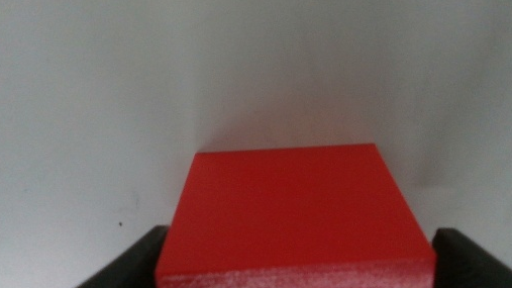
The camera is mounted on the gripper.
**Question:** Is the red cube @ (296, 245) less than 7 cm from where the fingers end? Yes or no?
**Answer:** yes

